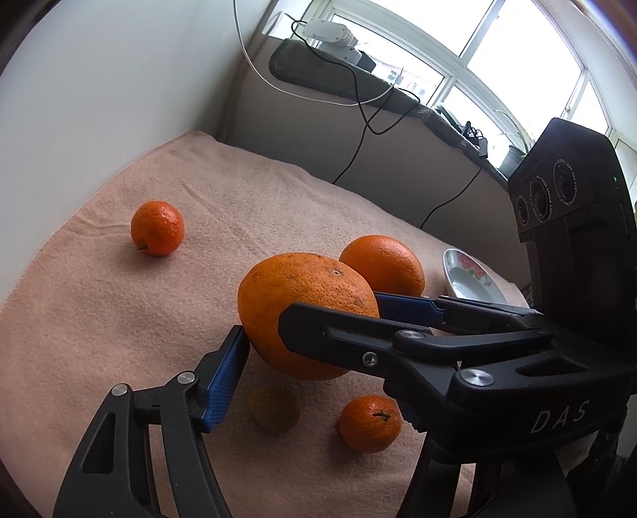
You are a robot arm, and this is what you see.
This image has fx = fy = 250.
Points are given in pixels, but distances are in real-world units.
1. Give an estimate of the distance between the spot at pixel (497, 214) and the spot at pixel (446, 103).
85.8 centimeters
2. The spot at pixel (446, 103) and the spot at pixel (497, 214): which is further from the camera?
the spot at pixel (446, 103)
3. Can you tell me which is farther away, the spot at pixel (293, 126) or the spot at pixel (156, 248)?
the spot at pixel (293, 126)
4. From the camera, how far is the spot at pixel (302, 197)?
28.4 centimeters
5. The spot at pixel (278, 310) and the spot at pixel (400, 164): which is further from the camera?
the spot at pixel (400, 164)
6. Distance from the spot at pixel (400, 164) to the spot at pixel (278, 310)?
45.8 centimeters
